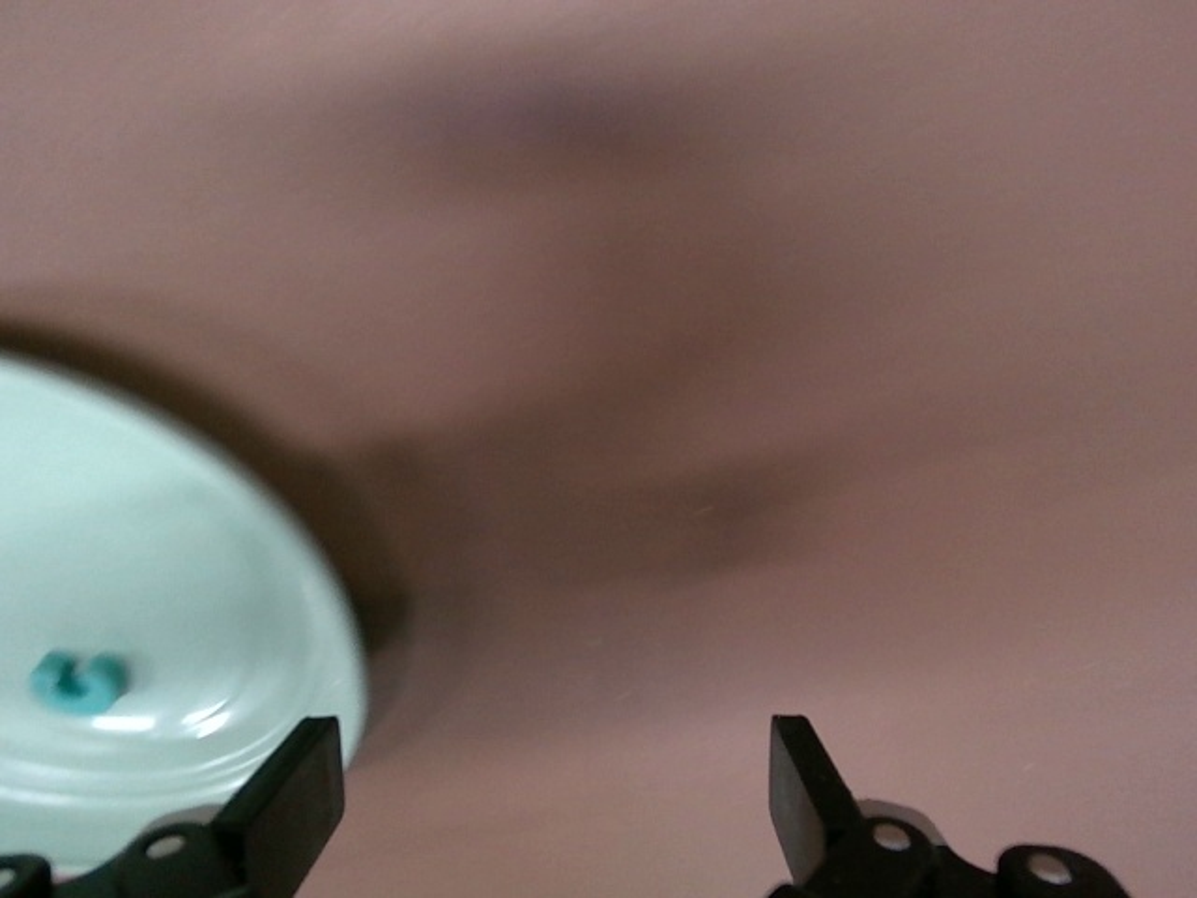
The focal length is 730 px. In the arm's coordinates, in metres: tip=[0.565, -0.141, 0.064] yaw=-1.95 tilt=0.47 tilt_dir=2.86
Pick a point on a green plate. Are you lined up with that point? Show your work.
Green plate: at (150, 618)
Going straight down, the gripper lands at: (557, 536)
Error right in the picture ~ -0.129 m
Error up in the picture ~ -0.019 m
Picture right, in the arm's axes = (cos(yaw), sin(yaw)) = (cos(-1.95), sin(-1.95)) = (-0.370, -0.929)
Picture up, in the arm's axes = (-sin(yaw), cos(yaw)) = (0.929, -0.370)
Move = error right * picture right + error up * picture up = -0.129 * (-0.370, -0.929) + (-0.019) * (0.929, -0.370) = (0.030, 0.127) m
New position = tip + move = (0.565, -0.141) + (0.030, 0.127) = (0.595, -0.014) m
Length of the move = sqrt(0.030**2 + 0.127**2) = 0.130 m
Lined up (within 0.02 m)? 0.130 >= 0.02, so no
